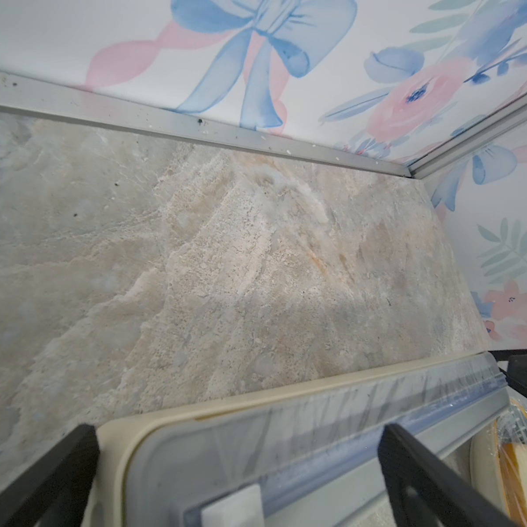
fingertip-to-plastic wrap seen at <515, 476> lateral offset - Right 26.9 cm
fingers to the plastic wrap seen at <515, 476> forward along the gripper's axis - 10.9 cm
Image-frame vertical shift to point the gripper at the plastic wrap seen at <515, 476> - Down
